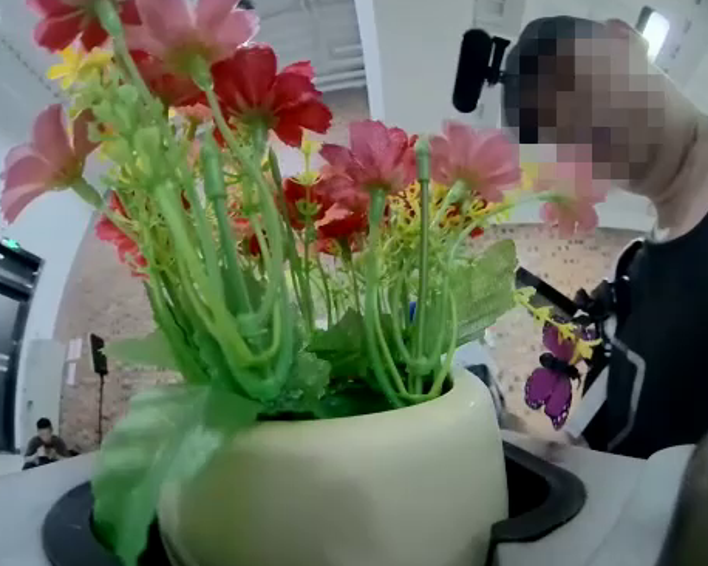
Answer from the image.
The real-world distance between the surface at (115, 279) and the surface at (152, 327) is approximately 129 cm.
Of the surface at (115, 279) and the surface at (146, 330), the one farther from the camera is the surface at (115, 279).
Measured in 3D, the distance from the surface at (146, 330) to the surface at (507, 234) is 351 cm.
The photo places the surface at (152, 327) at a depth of 183 cm.
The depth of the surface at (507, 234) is 185 cm.
